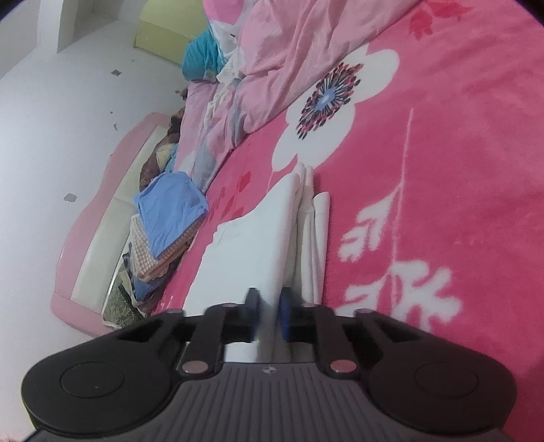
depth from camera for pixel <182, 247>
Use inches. 27.9in
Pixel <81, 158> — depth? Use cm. 125.0cm
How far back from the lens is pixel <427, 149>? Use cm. 12.2cm
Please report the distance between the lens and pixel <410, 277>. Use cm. 10.4cm
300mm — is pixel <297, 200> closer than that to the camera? yes
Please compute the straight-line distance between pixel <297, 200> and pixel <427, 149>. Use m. 0.102m
